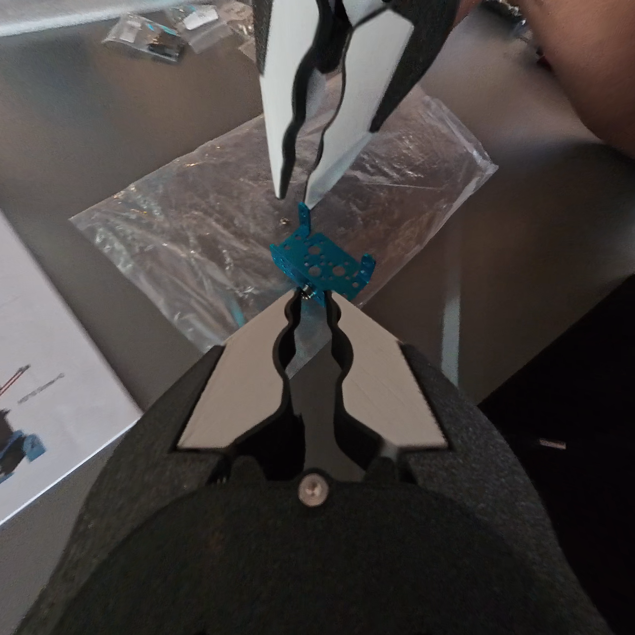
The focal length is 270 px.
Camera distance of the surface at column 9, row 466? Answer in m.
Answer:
0.130 meters
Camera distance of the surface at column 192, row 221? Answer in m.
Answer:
0.186 meters
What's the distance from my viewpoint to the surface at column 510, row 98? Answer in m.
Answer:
0.287 meters
